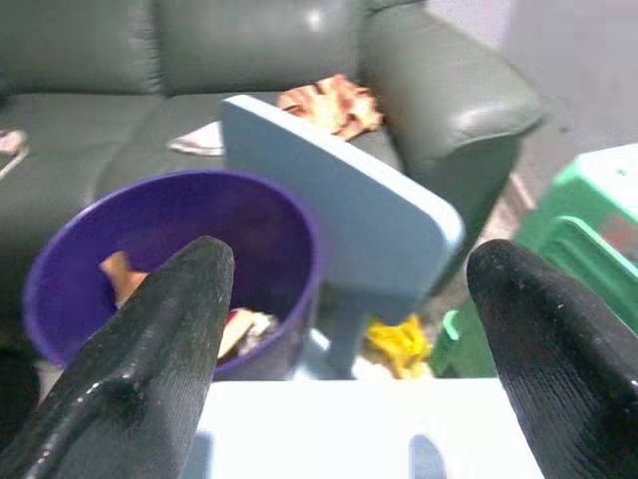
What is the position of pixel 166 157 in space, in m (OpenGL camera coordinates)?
(-0.310, 0.156, -0.822)

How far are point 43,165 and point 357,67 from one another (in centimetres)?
75.8

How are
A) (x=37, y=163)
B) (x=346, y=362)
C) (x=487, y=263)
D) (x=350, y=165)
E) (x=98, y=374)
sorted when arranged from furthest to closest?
(x=37, y=163)
(x=346, y=362)
(x=350, y=165)
(x=487, y=263)
(x=98, y=374)

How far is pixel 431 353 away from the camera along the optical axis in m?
0.94

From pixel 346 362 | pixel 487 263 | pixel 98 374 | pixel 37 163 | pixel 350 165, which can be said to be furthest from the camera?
pixel 37 163

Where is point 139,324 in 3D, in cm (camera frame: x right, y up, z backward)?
(-2.8, -1.5, -6.4)

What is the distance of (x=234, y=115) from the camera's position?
1.805ft

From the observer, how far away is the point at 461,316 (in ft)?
2.65

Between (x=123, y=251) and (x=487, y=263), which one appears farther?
(x=123, y=251)

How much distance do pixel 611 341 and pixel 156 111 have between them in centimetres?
104.9

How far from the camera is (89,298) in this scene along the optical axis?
0.46m

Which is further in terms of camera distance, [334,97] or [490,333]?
[334,97]

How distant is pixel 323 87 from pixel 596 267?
0.69 meters

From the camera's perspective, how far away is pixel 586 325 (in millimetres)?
64

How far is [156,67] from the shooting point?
1.04m

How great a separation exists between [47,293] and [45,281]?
12 millimetres

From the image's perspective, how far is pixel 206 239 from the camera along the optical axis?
0.10 m

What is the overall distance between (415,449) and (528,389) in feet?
0.26

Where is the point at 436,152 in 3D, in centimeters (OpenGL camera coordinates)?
(20.3, 14.0, -69.3)

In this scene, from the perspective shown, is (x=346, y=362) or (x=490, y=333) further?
(x=346, y=362)

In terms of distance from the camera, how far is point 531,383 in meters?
0.08

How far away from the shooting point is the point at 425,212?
0.39 metres

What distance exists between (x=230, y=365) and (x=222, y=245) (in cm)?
24.9
